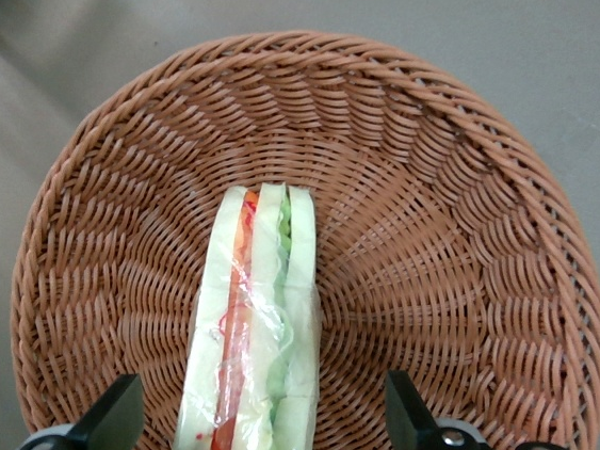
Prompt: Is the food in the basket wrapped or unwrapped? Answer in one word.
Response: wrapped

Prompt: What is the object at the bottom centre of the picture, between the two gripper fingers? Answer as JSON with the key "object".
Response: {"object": "sandwich"}

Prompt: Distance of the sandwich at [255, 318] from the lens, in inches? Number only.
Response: 7

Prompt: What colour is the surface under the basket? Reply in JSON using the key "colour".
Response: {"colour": "grey"}

